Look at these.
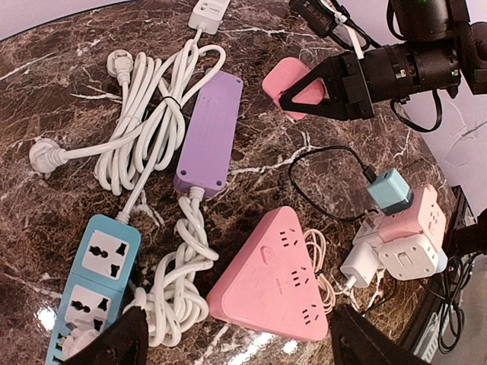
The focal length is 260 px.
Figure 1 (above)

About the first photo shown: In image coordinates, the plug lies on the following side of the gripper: left.
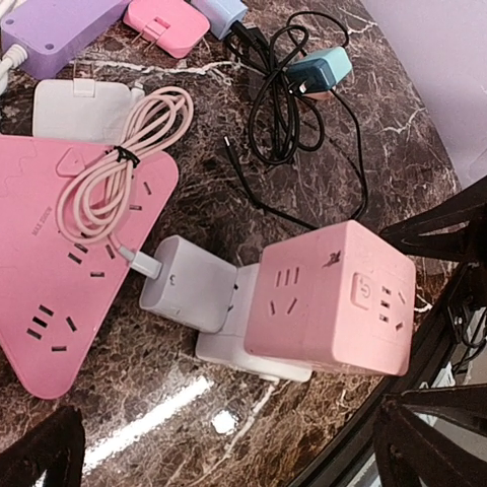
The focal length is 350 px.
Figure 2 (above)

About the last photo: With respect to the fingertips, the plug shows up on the right side of the frame.
